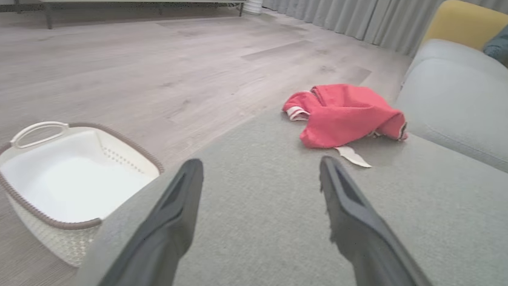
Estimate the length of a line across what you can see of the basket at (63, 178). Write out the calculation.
Real size: about 26.0 cm
Edges: (24, 223), (109, 128)
Size in the image = sqrt((109 - 24)^2 + (223 - 128)^2) = 127 px
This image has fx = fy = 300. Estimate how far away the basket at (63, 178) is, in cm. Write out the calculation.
Distance = focal length * real size / size in the image = 300 * 26.0 / 127 = 61.4 cm
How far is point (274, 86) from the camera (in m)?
1.638
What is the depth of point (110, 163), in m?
0.682
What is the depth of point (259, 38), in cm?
252.3
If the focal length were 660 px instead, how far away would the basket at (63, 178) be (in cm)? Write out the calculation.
Distance = focal length * real size / size in the image = 660 * 26.0 / 127 = 135.1 cm
